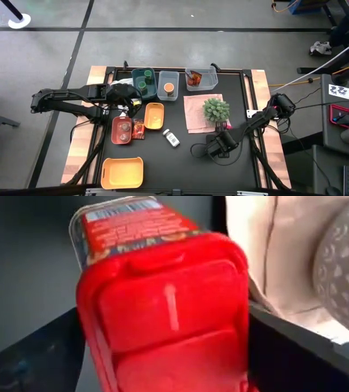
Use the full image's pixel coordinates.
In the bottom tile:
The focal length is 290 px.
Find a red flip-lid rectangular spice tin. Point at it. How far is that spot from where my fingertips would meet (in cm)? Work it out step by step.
Where the fingertips would meet: at (161, 321), depth ≈ 10.9 cm
Red flip-lid rectangular spice tin: at (154, 304), depth ≈ 7.6 cm
Ahead = object depth - fingertip depth = 7.6 - 10.9 = -3.3 cm
Right of the fingertips ≈ -0.5 cm
Down from the fingertips ≈ -1.0 cm
Total distance = sqrt(ahead^2 + right^2 + down^2) = sqrt((-3.3)^2 + (-0.5)^2 + (-1.0)^2) = 3.5 cm
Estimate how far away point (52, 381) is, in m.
0.073
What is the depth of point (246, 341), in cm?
8.8
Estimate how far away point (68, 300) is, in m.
0.161
